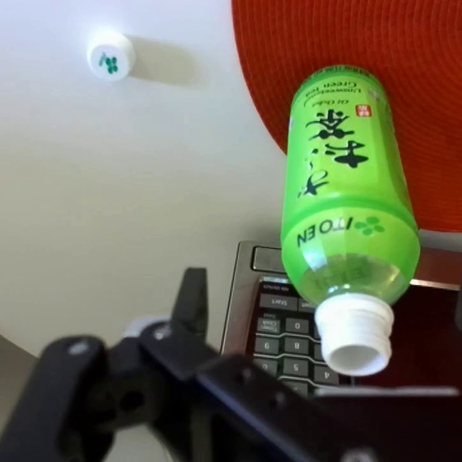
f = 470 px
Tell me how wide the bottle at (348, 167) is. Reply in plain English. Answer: 2.5 in
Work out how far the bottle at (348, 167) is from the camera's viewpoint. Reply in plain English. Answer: The camera is 9.0 in from the bottle at (348, 167).
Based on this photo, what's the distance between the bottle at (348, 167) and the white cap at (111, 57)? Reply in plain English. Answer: My estimate is 7.6 in.
